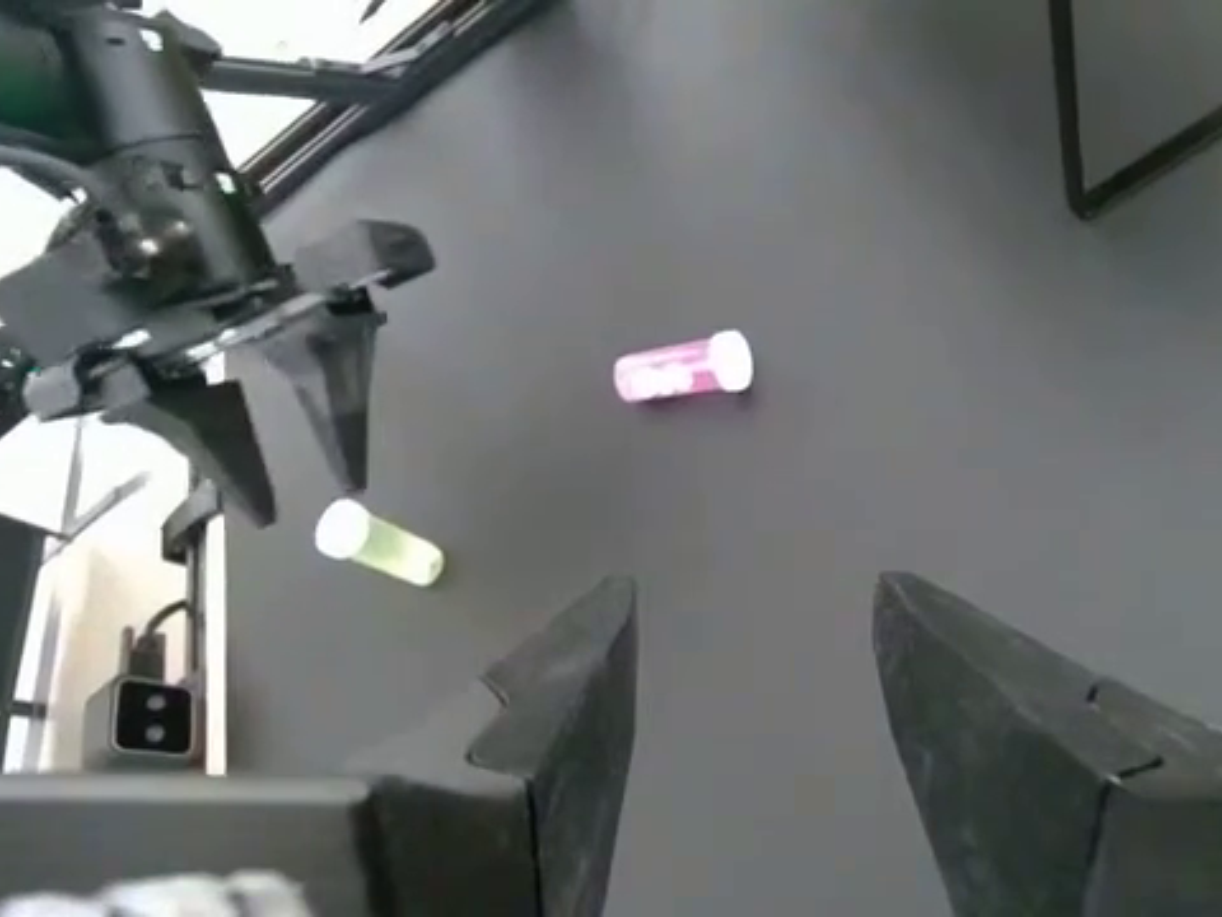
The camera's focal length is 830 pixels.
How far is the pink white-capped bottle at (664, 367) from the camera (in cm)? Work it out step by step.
Real size ≈ 6.9 cm
Edge pixels: (613, 373), (753, 358)
Size in pixels = √((753 − 613)² + (373 − 358)²) = 141 px
Distance = focal length × real size ÷ size in pixels = 830 × 6.9 ÷ 141 = 40.6 cm
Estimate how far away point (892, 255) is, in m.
0.378
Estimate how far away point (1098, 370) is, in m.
0.312
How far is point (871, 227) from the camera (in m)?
0.389
